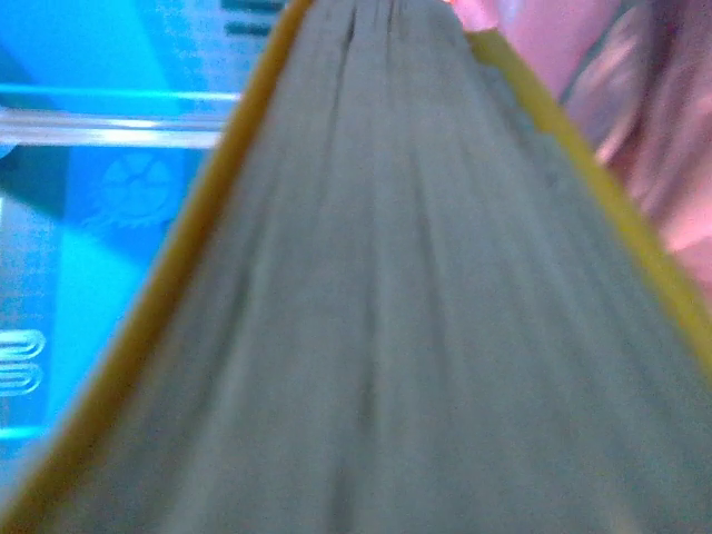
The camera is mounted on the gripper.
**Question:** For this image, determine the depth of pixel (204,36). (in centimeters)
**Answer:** Around 58.4 centimeters

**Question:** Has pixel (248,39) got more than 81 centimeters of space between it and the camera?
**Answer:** No

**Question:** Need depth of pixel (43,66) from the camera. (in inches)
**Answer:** Around 24.6 inches

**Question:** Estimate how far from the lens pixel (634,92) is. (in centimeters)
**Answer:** Around 18.7 centimeters

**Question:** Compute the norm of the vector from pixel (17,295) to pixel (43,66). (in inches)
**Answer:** Around 13.8 inches

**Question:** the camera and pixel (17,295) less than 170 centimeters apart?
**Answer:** Yes

